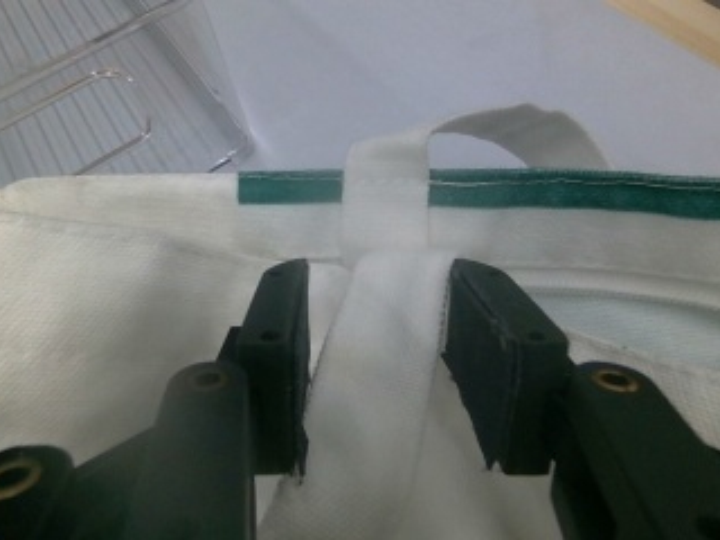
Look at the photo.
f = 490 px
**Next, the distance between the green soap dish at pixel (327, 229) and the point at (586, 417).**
I'd need a view that shows the green soap dish, and this one doesn't.

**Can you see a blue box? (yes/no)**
No

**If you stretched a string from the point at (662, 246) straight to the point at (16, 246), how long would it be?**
0.137m

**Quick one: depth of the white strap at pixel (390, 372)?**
0.091m

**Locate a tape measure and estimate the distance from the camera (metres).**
I don't see any tape measure in this image.

